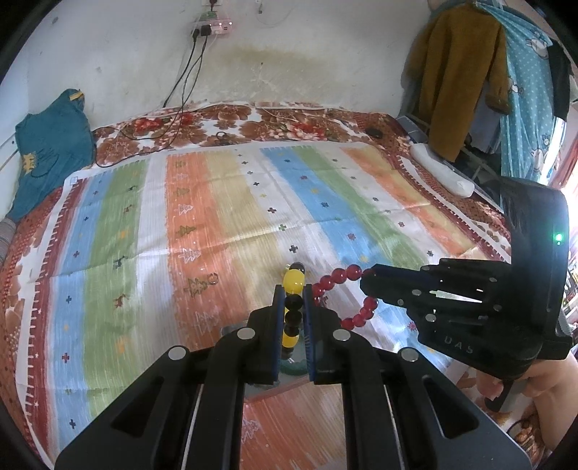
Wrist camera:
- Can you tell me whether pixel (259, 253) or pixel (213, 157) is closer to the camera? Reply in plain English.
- That would be pixel (259, 253).
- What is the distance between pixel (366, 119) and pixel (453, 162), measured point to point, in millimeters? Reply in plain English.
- Around 532 mm, point to point.
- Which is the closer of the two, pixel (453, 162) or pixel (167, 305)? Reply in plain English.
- Pixel (167, 305).
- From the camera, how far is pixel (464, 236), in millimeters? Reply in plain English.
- I'd say 591 mm.
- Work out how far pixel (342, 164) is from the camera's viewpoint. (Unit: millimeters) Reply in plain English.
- 748 mm.
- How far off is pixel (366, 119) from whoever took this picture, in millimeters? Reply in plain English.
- It's roughly 1046 mm from the lens.
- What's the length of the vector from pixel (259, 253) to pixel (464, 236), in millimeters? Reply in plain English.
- About 671 mm apart.
